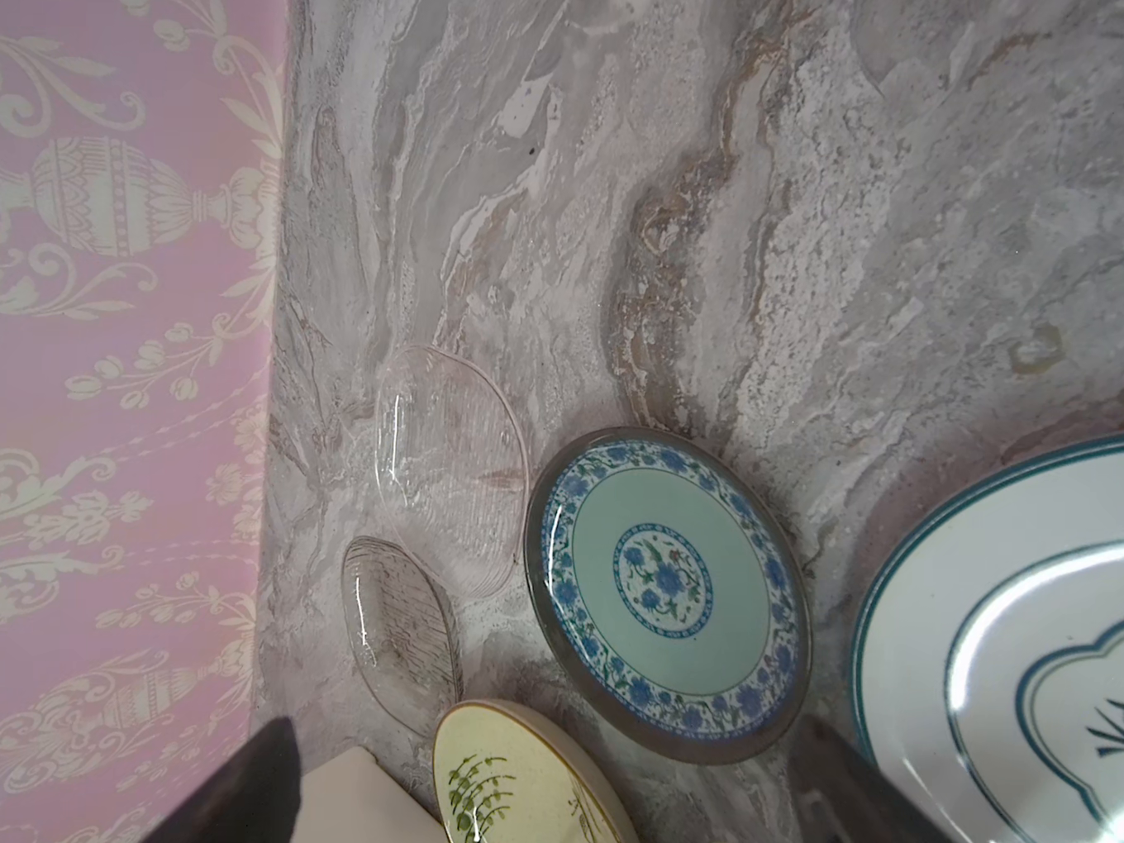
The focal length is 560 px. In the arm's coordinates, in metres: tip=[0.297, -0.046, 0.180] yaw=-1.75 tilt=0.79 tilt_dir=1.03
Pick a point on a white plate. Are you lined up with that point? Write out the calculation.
White plate: at (1094, 631)
Going straight down, the gripper lands at: (835, 497)
Gap right in the picture: about 0.075 m
Gap up in the picture: about -0.024 m
Picture right, in the arm's axes = (cos(yaw), sin(yaw)) = (cos(-1.75), sin(-1.75)) = (-0.178, -0.984)
Picture up, in the arm's axes = (-sin(yaw), cos(yaw)) = (0.984, -0.178)
Move = gap right * picture right + gap up * picture up = 0.075 * (-0.178, -0.984) + (-0.024) * (0.984, -0.178) = (-0.037, -0.070) m
New position = tip + move = (0.297, -0.046) + (-0.037, -0.070) = (0.260, -0.116) m
Distance to move = sqrt((-0.037)^2 + (-0.070)^2) = 0.079 m
Lined up (within 0.02 m)? 0.079 >= 0.02, so no
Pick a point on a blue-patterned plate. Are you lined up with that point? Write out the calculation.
Blue-patterned plate: at (659, 561)
Going straight down, the gripper lands at: (835, 497)
Gap right in the picture: about -0.073 m
Gap up in the picture: about -0.046 m
Picture right, in the arm's axes = (cos(yaw), sin(yaw)) = (cos(-1.75), sin(-1.75)) = (-0.178, -0.984)
Picture up, in the arm's axes = (-sin(yaw), cos(yaw)) = (0.984, -0.178)
Move = gap right * picture right + gap up * picture up = -0.073 * (-0.178, -0.984) + (-0.046) * (0.984, -0.178) = (-0.032, 0.080) m
New position = tip + move = (0.297, -0.046) + (-0.032, 0.080) = (0.265, 0.034) m
Distance to move = sqrt((-0.032)^2 + 0.080^2) = 0.086 m
Lined up (within 0.02 m)? 0.086 >= 0.02, so no
